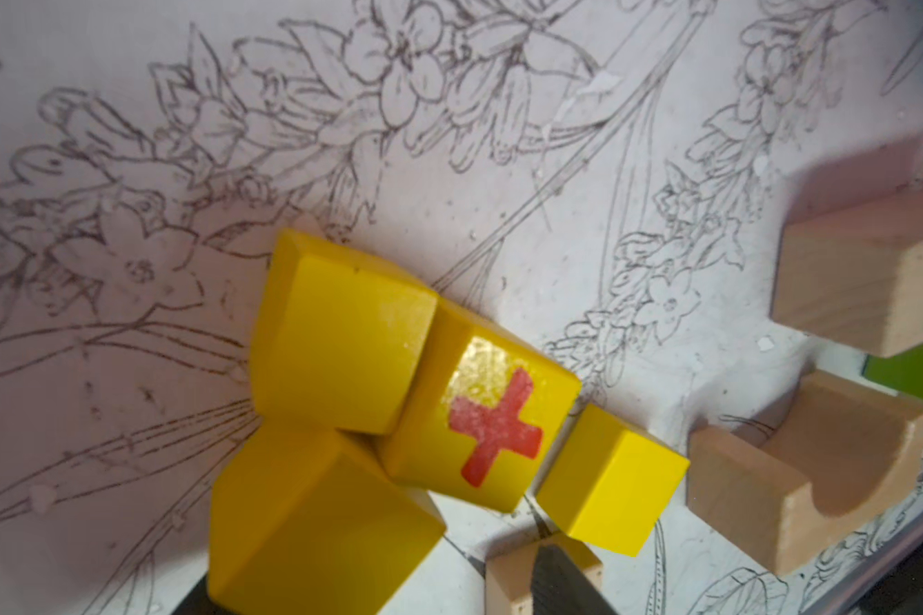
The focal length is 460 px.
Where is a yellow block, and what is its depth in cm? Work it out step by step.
Pixel: (321, 535)
Edge pixels: (238, 613), (373, 456)
Apparent span = √((373 - 238)² + (613 - 456)²) = 207 px
Physical span ≈ 3.2 cm
Depth = focal length × physical span / apparent span = 460 × 3.2 / 207 = 7.1 cm
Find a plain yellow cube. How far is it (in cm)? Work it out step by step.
Pixel: (616, 475)
Edge pixels: (578, 539), (641, 430)
Apparent span = √((641 - 578)² + (539 - 430)²) = 126 px
Physical span ≈ 3.1 cm
Depth = focal length × physical span / apparent span = 460 × 3.1 / 126 = 11.3 cm
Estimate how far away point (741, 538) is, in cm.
14.0
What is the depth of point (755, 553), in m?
0.14
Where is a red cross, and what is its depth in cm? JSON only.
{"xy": [501, 431], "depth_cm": 8.4}
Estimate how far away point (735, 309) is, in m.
0.14
